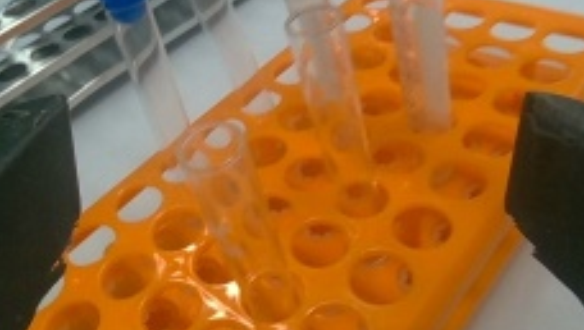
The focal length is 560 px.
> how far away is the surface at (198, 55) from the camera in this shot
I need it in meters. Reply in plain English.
Relative to the camera, the surface at (198, 55) sits at a depth of 0.364 meters.
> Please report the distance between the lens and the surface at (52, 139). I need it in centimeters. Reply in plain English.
The distance between the lens and the surface at (52, 139) is 8.7 centimeters.
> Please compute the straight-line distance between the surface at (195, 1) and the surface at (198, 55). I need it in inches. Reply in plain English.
A string stretched from the surface at (195, 1) to the surface at (198, 55) would measure 6.6 inches.
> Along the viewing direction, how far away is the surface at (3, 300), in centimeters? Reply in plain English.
The surface at (3, 300) sits 7.2 centimeters from the camera.
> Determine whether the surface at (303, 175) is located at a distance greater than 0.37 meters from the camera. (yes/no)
no
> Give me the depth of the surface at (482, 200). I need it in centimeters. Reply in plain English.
Relative to the camera, the surface at (482, 200) sits at a depth of 17.8 centimeters.
